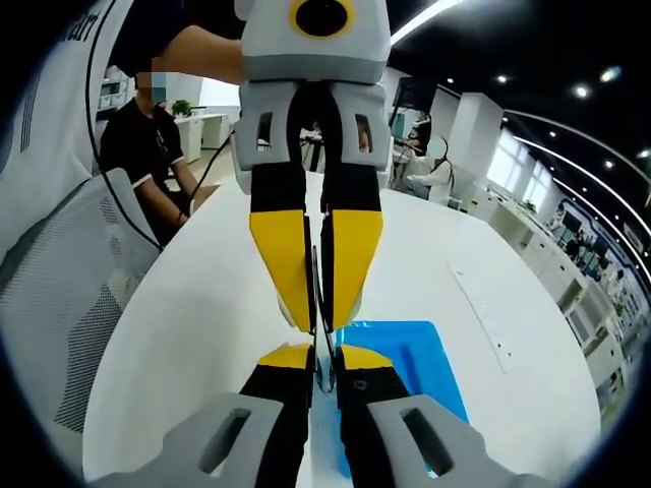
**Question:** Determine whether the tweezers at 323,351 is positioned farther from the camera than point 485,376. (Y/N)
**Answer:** N

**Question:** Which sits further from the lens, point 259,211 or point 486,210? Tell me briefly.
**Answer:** From the camera's viewpoint, the farther of point 486,210 and point 259,211 is point 486,210.

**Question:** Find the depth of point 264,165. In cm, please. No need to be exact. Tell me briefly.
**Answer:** Measured from the camera, point 264,165 is 8 cm away.

